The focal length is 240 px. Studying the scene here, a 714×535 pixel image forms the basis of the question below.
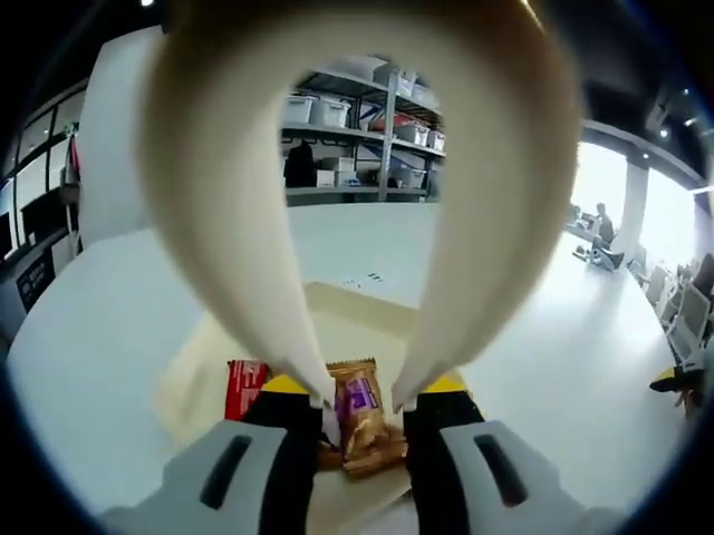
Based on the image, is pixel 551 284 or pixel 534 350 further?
pixel 551 284

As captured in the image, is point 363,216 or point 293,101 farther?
point 293,101

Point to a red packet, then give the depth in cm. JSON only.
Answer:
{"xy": [245, 383], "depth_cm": 12.8}

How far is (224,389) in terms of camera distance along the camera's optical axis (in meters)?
0.13

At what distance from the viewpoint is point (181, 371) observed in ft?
0.37

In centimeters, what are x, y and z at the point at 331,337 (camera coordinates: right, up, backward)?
(-2.7, -6.1, -20.2)

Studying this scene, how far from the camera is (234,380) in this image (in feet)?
0.42

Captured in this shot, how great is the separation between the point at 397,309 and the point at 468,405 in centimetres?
14.1

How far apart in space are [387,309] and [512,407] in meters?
0.15

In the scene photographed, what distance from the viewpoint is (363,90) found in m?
2.01

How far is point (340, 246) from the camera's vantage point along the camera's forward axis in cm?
44.8

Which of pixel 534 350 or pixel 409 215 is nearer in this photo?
pixel 534 350

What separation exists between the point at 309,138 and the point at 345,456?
2.66m

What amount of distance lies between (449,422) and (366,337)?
149mm

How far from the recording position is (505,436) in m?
0.05

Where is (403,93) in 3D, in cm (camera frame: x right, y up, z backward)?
(43.9, 187.6, -199.7)

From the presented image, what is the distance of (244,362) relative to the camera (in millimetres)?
145

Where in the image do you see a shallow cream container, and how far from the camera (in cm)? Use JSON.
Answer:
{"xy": [357, 318], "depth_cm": 22.0}

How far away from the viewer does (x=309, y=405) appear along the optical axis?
0.08 metres
